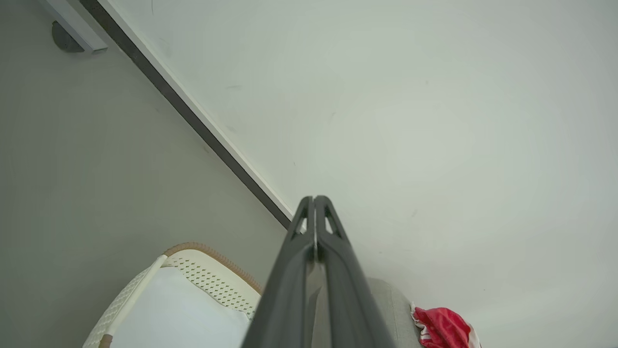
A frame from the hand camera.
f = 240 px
estimated depth of the point at (534, 212) - 71.2 centimeters
real distance the point at (245, 211) to the point at (348, 47) - 55.2 centimeters
the point at (491, 65) z-depth - 51.4 centimeters
camera depth of the point at (487, 251) - 83.6 centimeters
distance from the point at (534, 212) to the point at (491, 65) - 50.4 centimeters
farther item, the point at (245, 211) vs the point at (177, 313) - the point at (245, 211)
the point at (271, 173) depth from viewpoint - 77.9 centimeters
camera range to the point at (348, 47) - 54.1 centimeters
